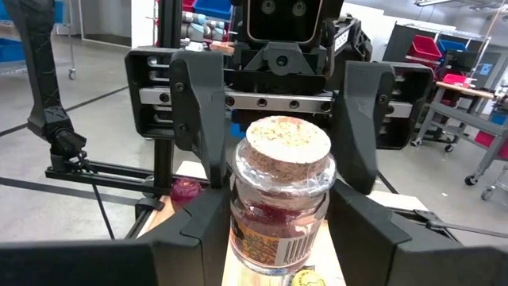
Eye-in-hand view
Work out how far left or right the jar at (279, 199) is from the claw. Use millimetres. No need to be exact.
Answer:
left: 2
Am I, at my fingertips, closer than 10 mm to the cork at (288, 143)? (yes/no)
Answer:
no
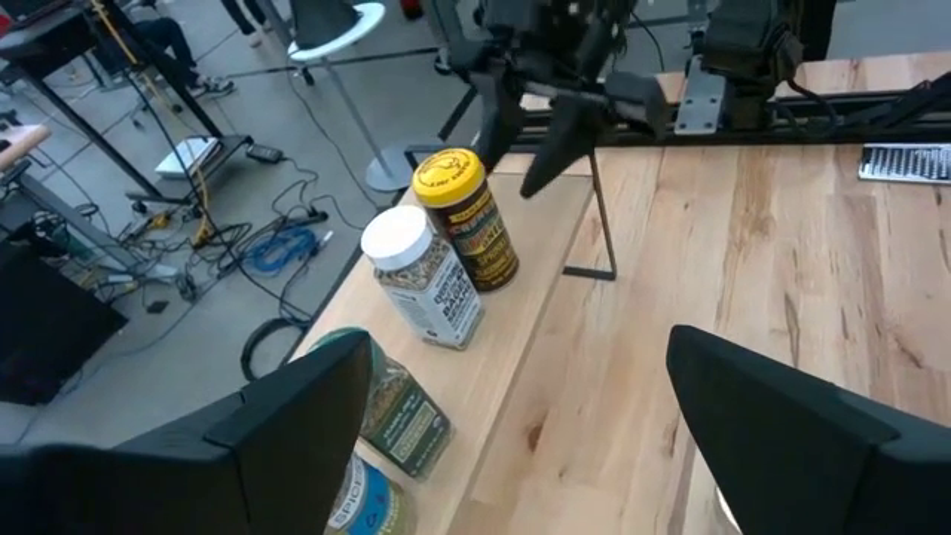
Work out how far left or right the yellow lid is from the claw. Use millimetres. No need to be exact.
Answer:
left: 30
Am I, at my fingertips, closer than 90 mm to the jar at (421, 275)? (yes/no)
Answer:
no
